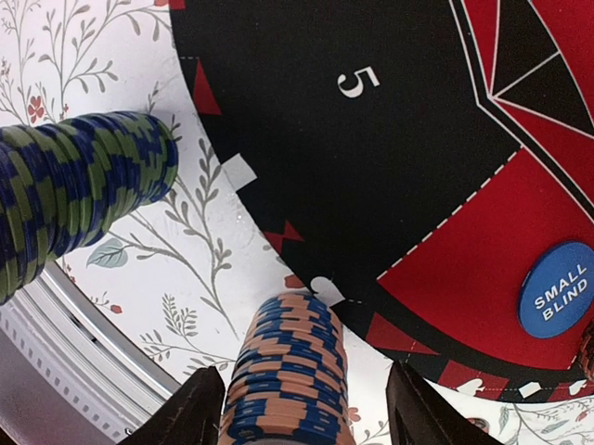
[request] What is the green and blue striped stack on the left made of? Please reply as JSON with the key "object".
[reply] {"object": "poker chips"}
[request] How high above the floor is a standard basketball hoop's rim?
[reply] A standard basketball rim is 10 feet (about 3.05 metres) above the floor.
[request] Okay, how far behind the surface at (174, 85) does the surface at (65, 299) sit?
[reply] about 4.3 cm
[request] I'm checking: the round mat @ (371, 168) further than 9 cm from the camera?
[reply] yes
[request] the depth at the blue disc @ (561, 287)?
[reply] about 10.5 cm
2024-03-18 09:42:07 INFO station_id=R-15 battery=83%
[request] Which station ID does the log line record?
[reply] The log line records station ID R-15.
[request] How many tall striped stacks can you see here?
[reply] Two stacks
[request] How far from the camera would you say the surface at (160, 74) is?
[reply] about 11.1 cm
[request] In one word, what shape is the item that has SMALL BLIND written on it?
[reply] Round
